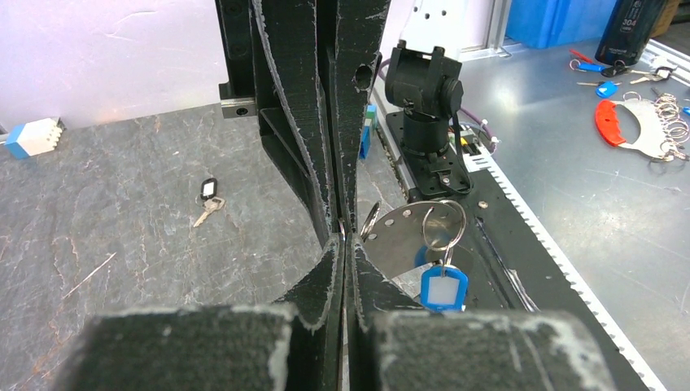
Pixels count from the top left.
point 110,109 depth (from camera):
28 inches
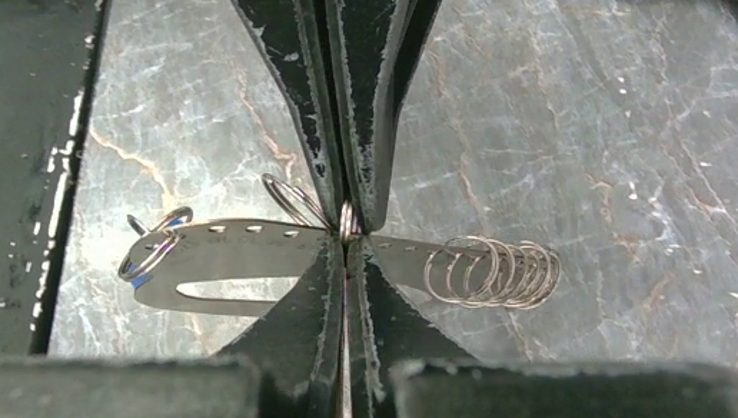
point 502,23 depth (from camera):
14 inches
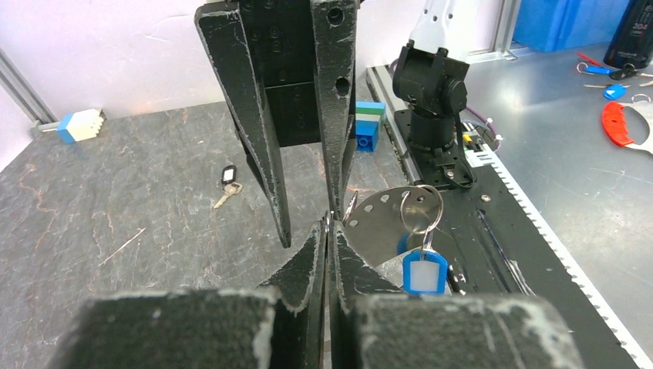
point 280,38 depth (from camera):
7 inches
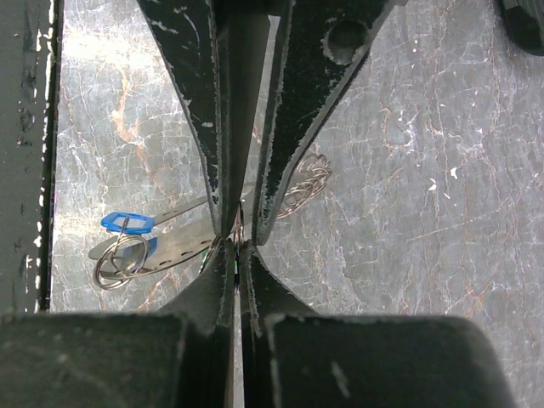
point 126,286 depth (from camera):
12 inches
